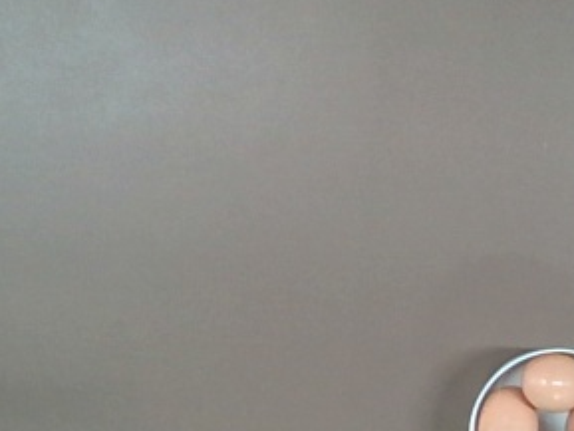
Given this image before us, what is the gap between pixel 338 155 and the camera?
55.1 centimetres

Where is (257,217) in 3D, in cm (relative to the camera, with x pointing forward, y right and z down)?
(56.3, -2.0, 0.2)

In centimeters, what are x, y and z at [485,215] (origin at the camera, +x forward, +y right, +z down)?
(53.9, 14.2, 0.0)

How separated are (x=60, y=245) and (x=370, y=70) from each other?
0.259 meters

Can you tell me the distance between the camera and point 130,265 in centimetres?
57.9

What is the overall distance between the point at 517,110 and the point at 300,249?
18.3 cm

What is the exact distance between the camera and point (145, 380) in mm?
583

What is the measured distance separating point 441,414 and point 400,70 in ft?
0.824

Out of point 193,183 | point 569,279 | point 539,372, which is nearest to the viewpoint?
point 539,372

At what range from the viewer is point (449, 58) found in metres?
0.535

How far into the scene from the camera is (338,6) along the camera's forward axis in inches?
21.43

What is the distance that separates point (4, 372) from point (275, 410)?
0.205 metres

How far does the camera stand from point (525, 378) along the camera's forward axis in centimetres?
50.4

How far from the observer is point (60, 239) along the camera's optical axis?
23.04 inches

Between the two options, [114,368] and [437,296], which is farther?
[114,368]

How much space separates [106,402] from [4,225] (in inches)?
5.92

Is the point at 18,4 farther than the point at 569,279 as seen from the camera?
Yes

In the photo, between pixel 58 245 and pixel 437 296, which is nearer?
pixel 437 296

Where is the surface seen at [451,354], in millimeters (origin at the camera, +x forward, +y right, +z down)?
(549, 120, 102)

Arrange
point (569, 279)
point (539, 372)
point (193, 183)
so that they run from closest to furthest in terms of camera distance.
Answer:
point (539, 372)
point (569, 279)
point (193, 183)

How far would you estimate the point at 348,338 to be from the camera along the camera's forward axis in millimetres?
559

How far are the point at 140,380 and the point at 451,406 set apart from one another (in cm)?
23.2

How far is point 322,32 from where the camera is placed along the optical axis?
0.547m
